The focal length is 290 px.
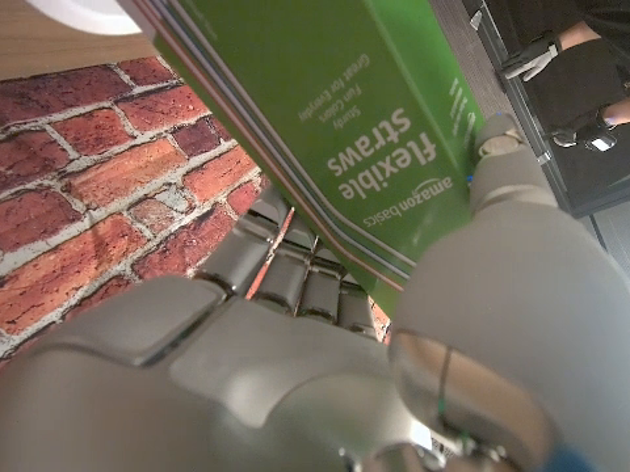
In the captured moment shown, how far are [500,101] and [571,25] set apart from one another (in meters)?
0.458

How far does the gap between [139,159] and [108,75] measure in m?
0.141

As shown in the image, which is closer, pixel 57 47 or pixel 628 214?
pixel 57 47

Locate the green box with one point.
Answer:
(348, 125)

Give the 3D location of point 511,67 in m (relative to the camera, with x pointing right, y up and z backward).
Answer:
(0.948, 0.753, -1.301)

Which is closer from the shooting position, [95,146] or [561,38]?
[95,146]

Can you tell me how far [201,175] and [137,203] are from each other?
0.122 m

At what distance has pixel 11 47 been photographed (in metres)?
0.434

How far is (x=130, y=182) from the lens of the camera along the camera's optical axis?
20.25 inches

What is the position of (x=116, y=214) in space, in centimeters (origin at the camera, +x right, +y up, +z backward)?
(-28.8, 2.8, -48.5)

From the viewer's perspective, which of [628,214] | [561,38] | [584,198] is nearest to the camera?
[561,38]

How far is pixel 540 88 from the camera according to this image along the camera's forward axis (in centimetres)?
143.7

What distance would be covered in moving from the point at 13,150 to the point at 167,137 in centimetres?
19.1

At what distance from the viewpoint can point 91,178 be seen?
48.0 cm

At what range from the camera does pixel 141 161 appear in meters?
0.536

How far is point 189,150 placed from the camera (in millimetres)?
598

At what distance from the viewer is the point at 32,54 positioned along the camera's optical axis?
0.459 m

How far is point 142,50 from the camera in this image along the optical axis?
585 mm
